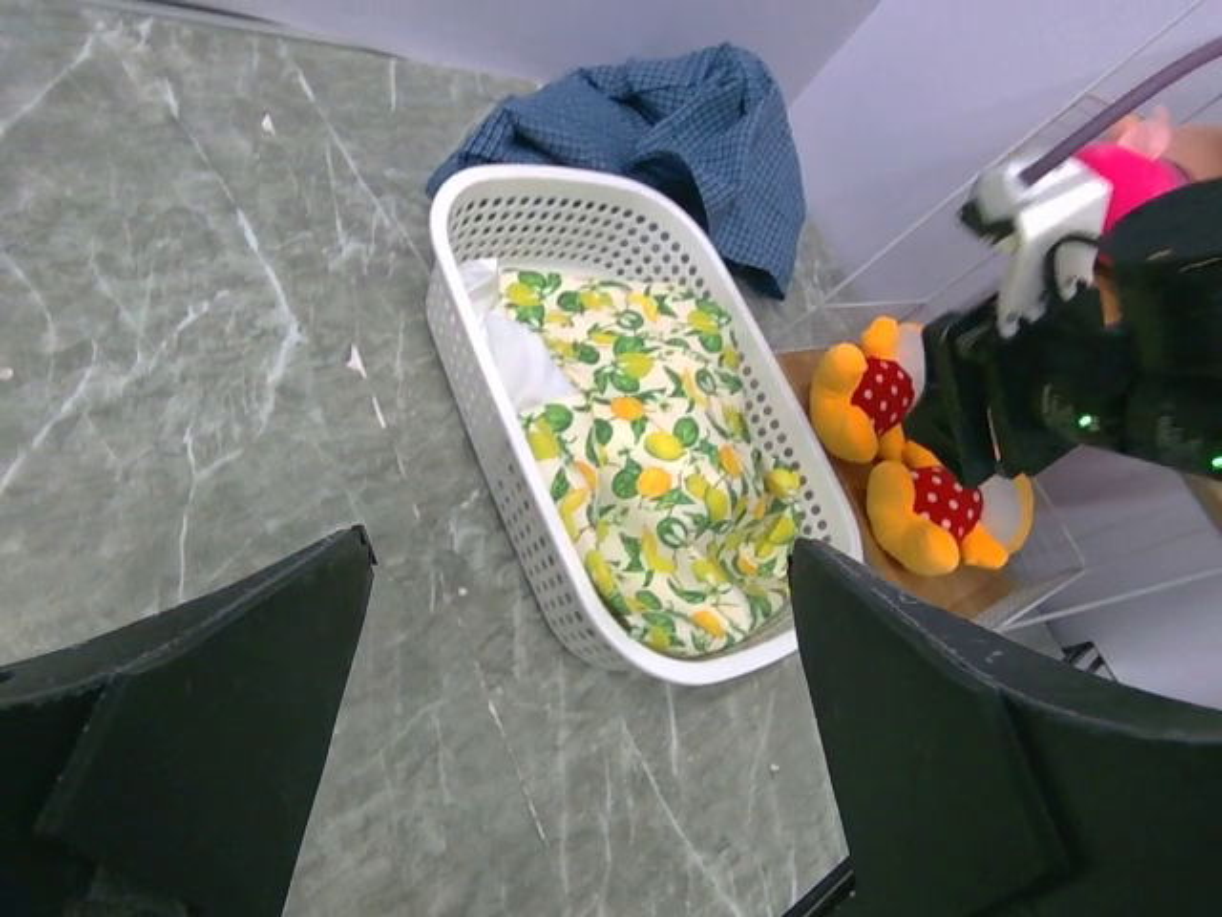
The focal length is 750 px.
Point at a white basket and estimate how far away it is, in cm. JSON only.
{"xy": [592, 224], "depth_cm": 56.1}
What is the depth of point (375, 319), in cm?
49.5
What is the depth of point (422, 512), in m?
0.451
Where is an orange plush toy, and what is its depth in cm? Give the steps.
Position in the image: (936, 524)
Endpoints: (834, 346), (993, 568)
Size in pixels = √((993 - 834)² + (568 - 346)²) = 273 px
True size ≈ 22.7 cm
Distance from the camera = focal length × true size / size in pixels = 750 × 22.7 / 273 = 62.4 cm
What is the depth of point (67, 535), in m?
0.350
